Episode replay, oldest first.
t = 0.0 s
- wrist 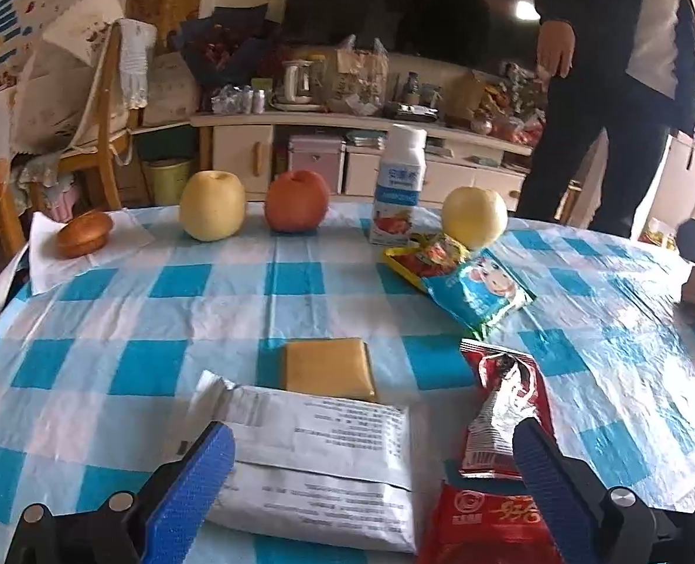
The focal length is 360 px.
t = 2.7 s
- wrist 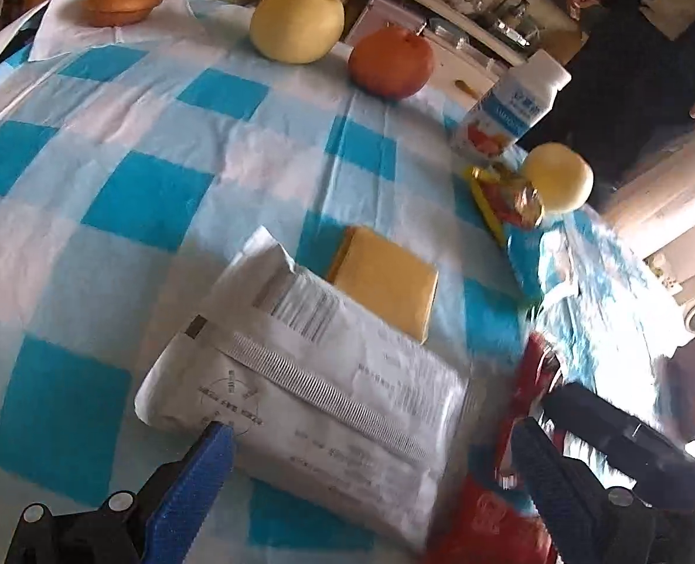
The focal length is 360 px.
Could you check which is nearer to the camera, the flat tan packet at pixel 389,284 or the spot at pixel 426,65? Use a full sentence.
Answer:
Depth-wise, of the flat tan packet at pixel 389,284 and the spot at pixel 426,65, the nearer is the flat tan packet at pixel 389,284.
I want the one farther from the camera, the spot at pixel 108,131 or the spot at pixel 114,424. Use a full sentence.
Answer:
Looking at the spot at pixel 108,131 and the spot at pixel 114,424, the one further back is the spot at pixel 108,131.
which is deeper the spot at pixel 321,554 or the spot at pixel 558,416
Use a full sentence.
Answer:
Seen from the camera, of the spot at pixel 321,554 and the spot at pixel 558,416 the further one is the spot at pixel 558,416.
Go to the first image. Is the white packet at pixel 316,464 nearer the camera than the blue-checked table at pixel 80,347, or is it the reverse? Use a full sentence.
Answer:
Of the white packet at pixel 316,464 and the blue-checked table at pixel 80,347, the camera is closer to the white packet.
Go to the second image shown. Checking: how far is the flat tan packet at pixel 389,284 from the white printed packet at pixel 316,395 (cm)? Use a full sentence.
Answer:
The segment joining the flat tan packet at pixel 389,284 and the white printed packet at pixel 316,395 has a length of 8.1 centimetres.
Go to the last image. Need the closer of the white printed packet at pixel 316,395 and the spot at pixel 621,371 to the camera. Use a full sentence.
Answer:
Of the spot at pixel 621,371 and the white printed packet at pixel 316,395, the one nearer the lens is the white printed packet at pixel 316,395.
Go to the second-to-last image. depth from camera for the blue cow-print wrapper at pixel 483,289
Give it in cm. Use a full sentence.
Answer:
The range from the camera to the blue cow-print wrapper at pixel 483,289 is 30.9 centimetres.
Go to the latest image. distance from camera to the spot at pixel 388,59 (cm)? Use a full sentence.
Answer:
The estimated depth of the spot at pixel 388,59 from the camera is 27.3 centimetres.
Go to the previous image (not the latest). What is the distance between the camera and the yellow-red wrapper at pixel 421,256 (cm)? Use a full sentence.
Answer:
Relative to the camera, the yellow-red wrapper at pixel 421,256 sits at a depth of 34.4 centimetres.
